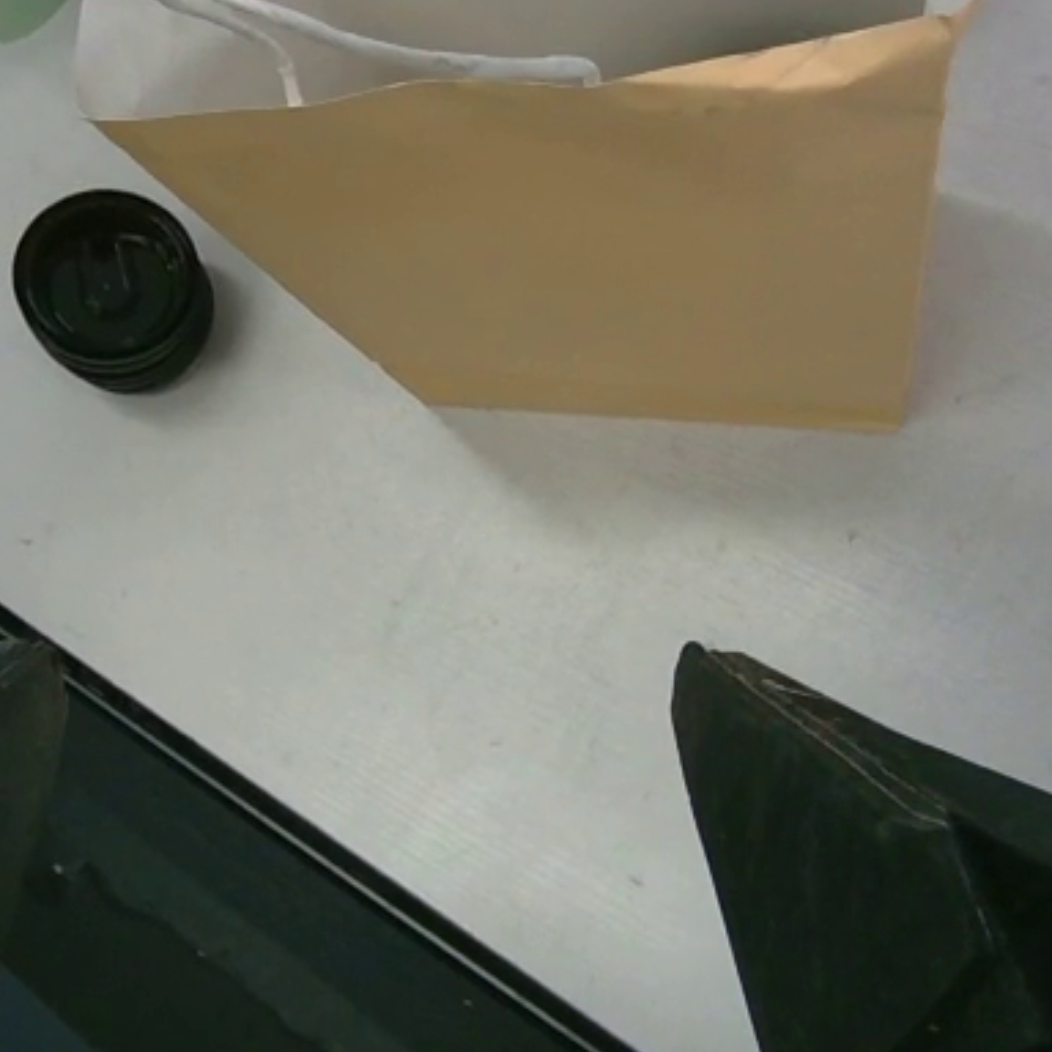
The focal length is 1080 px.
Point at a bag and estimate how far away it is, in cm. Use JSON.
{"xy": [689, 239], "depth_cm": 28.8}
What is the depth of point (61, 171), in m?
0.654
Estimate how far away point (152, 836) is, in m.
0.528
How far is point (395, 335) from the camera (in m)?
0.414
